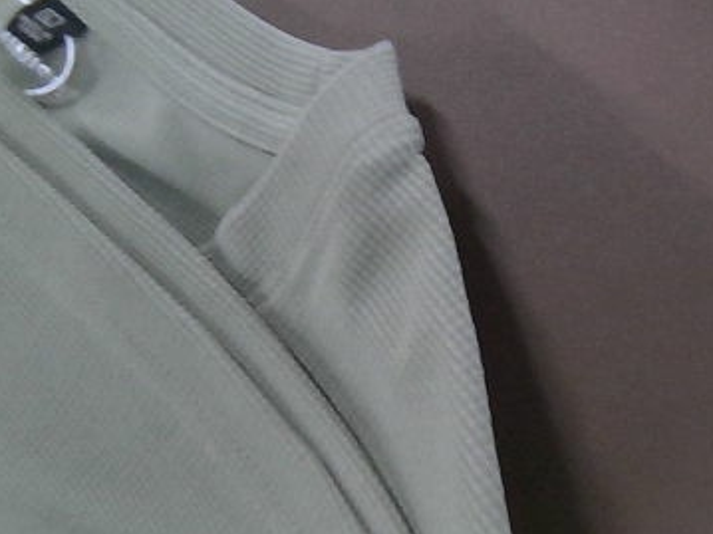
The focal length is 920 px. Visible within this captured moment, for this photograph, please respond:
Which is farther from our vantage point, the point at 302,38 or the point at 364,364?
the point at 302,38

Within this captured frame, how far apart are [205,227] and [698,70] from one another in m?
0.115

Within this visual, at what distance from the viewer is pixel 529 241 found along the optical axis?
20.6cm

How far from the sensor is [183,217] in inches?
8.78

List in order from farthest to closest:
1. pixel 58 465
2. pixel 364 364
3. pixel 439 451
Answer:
pixel 58 465 → pixel 364 364 → pixel 439 451

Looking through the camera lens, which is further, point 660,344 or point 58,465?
point 58,465

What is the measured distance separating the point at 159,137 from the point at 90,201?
0.025 metres

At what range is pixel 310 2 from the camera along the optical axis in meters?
0.222

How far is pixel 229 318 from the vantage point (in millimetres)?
214

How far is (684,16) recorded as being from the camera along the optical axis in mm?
194

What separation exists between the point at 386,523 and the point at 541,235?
7.2cm

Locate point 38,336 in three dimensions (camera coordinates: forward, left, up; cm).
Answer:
(24.2, 8.1, -1.8)

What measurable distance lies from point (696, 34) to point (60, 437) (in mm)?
178

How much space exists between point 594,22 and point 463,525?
11.2 cm

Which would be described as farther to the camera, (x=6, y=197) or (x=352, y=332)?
(x=6, y=197)

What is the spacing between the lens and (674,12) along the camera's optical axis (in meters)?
0.194

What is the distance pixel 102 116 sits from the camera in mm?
236

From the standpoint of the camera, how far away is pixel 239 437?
210 mm

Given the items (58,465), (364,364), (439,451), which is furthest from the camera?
(58,465)

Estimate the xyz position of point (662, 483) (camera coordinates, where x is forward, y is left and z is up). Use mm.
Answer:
(198, -68, -48)

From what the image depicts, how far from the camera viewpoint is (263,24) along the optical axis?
225mm

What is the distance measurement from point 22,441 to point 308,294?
0.306ft

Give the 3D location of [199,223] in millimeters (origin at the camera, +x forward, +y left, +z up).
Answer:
(221, 36, 10)
